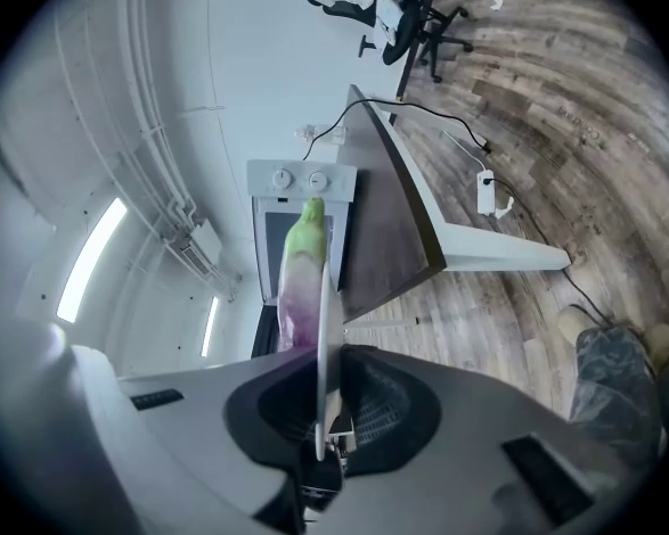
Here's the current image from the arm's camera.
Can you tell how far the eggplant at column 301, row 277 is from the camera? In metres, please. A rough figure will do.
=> about 0.12 metres
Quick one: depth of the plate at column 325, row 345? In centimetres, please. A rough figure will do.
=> about 9 centimetres
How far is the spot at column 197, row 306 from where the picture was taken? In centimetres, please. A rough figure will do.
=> about 311 centimetres
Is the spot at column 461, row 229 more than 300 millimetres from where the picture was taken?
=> no
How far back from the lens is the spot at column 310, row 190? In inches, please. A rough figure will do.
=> about 14 inches
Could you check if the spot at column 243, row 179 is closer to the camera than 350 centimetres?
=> yes
